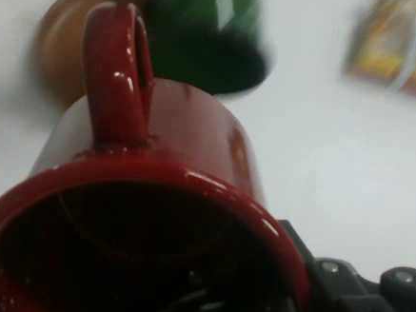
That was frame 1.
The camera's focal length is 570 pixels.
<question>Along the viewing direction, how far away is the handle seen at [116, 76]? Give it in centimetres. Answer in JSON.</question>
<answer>{"value_cm": 12.0}</answer>
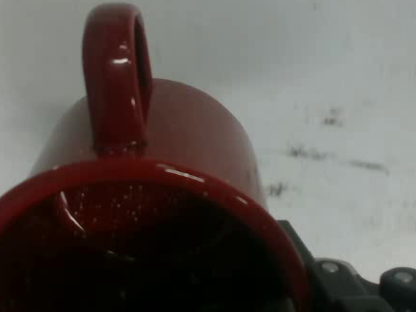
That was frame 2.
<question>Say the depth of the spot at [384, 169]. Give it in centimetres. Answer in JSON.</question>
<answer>{"value_cm": 28.4}</answer>
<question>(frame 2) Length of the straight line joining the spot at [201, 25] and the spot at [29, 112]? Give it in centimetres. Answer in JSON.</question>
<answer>{"value_cm": 10.0}</answer>
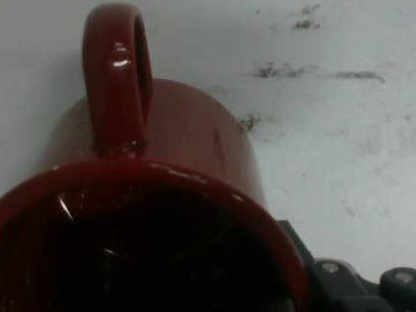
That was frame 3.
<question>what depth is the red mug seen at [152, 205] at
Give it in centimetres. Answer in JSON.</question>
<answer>{"value_cm": 19.4}</answer>
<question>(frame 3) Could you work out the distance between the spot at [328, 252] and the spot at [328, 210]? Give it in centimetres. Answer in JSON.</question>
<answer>{"value_cm": 2.0}</answer>
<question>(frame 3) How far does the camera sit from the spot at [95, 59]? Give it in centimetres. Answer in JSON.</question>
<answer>{"value_cm": 12.0}</answer>
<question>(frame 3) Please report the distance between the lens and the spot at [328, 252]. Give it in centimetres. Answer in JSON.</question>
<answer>{"value_cm": 24.8}</answer>
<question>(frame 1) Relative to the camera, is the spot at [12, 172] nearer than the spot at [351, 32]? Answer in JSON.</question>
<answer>{"value": true}</answer>
